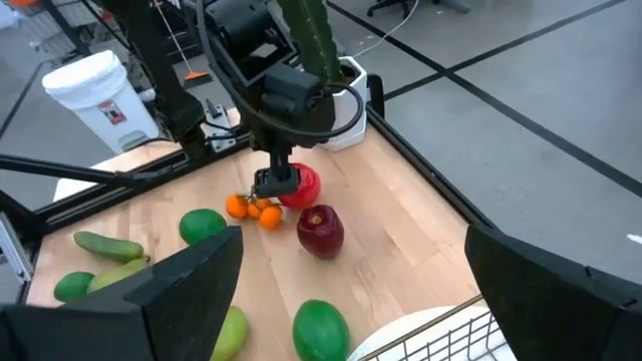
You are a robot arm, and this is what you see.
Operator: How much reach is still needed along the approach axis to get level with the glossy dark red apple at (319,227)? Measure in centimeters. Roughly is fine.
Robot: Roughly 31 cm ahead of the tips.
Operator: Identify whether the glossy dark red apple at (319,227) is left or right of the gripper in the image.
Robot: Left, that's it.
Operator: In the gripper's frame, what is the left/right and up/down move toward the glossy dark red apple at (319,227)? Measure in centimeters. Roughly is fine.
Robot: Go 2 cm to the left and 16 cm down.
